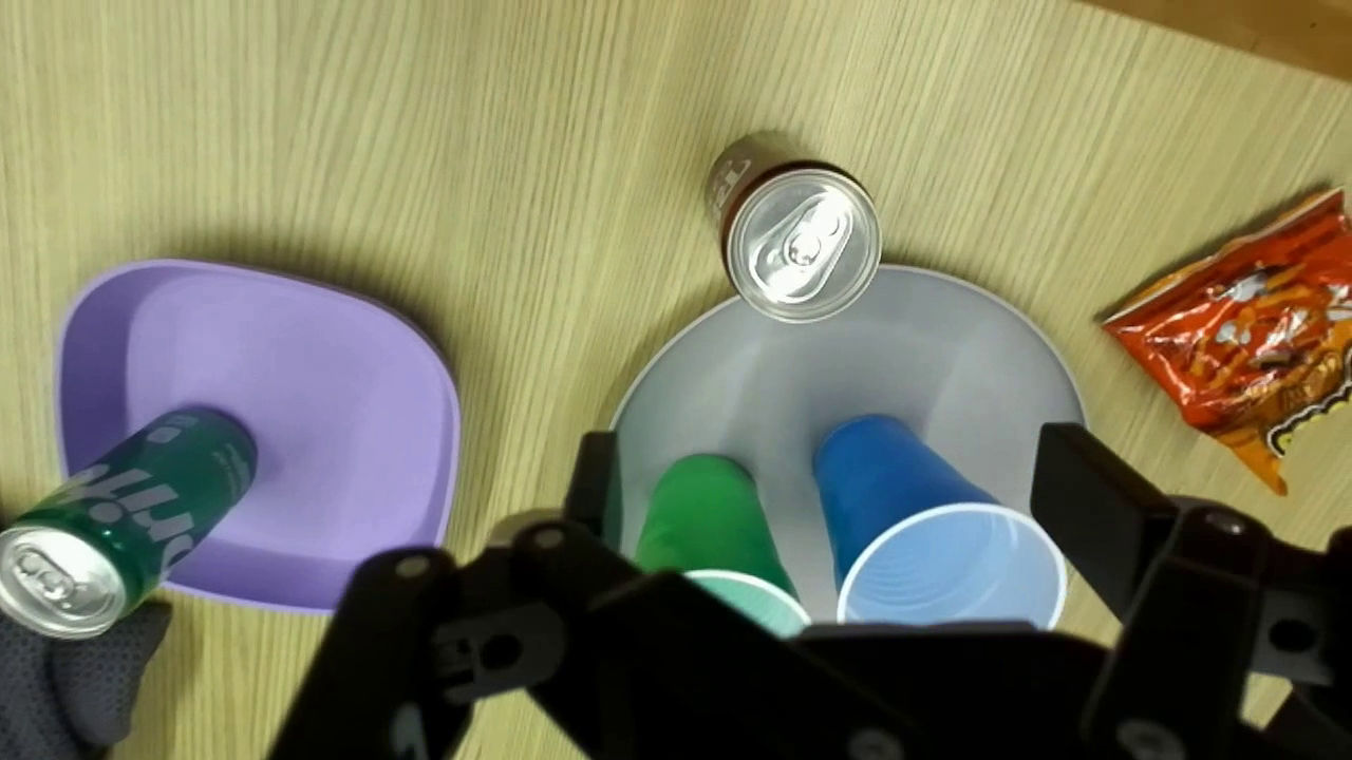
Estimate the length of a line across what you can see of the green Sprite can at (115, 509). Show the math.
True size ≈ 5.5 cm
Opposite edges: (83, 469), (166, 573)
Size in the image = √((166 - 83)² + (573 - 469)²) = 133 px
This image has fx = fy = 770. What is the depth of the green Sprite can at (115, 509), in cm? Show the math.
Distance = focal length × true size / size in the image = 770 × 5.5 / 133 = 31.8 cm
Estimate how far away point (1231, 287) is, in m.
0.36
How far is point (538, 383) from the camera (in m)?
0.39
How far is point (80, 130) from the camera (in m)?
0.34
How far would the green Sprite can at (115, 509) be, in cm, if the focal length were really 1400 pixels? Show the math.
Distance = focal length × true size / size in the image = 1400 × 5.5 / 133 = 57.9 cm
